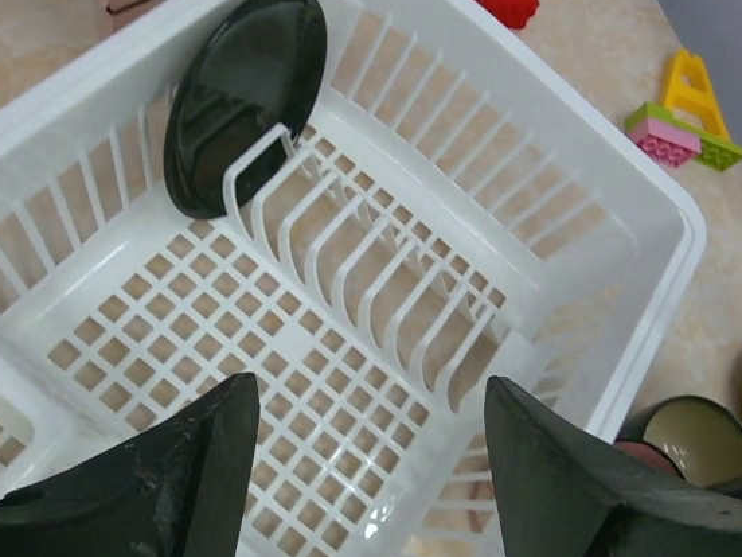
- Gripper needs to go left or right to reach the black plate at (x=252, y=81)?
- left
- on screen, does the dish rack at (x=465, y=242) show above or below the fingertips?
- above
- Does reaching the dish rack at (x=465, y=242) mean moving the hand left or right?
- right
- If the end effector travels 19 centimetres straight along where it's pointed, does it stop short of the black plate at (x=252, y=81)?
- yes
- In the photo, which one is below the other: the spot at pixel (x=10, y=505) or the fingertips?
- the spot at pixel (x=10, y=505)
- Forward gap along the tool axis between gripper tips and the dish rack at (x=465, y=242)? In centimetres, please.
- 26.8 centimetres
